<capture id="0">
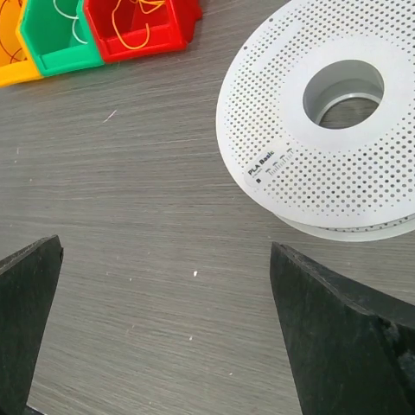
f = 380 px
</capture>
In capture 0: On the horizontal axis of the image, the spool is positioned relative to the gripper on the right.
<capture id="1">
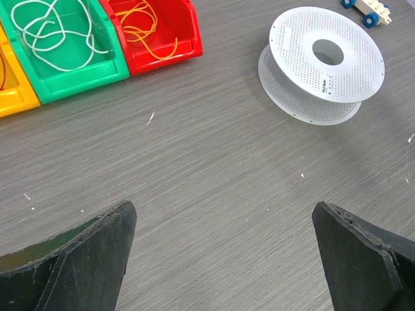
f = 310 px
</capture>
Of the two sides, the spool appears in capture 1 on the right.
